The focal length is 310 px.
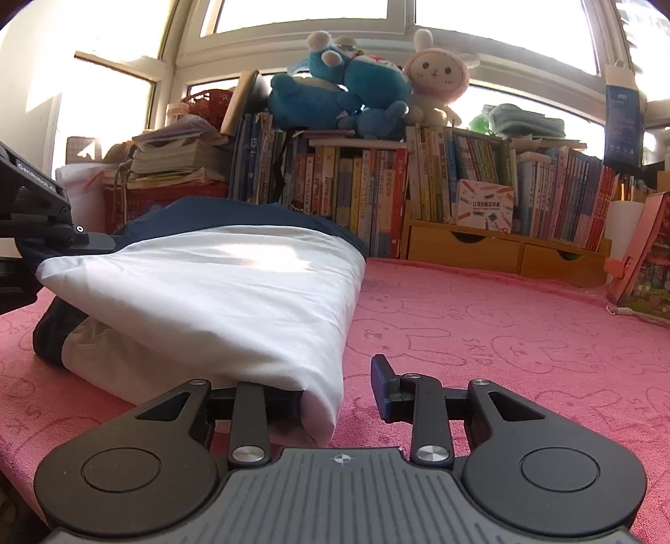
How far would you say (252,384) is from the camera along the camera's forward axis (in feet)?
0.30

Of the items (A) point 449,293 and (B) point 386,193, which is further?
(B) point 386,193

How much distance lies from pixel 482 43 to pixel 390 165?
0.50 m

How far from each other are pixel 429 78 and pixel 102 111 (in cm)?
83.8

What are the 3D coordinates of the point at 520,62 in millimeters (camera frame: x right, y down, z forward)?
(481, -613, 579)

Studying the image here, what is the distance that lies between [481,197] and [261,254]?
1.643 feet

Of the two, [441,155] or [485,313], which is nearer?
[485,313]

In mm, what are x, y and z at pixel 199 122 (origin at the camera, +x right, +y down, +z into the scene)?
(-291, -337, 525)

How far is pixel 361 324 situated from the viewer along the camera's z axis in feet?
0.97

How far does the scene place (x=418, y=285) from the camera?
449 millimetres

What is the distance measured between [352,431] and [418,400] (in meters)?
0.09

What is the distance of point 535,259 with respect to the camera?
0.55 metres

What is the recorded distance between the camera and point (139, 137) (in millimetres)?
563

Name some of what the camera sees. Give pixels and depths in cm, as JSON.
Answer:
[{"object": "pink rabbit-print blanket", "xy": [503, 327], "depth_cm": 31.1}, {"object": "wooden drawer box", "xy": [503, 246], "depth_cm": 56.2}]

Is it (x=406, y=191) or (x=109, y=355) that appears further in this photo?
(x=406, y=191)

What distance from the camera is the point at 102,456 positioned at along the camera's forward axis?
0.04 metres

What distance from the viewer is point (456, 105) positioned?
64.2 cm

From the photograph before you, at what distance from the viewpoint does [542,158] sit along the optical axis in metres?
0.52
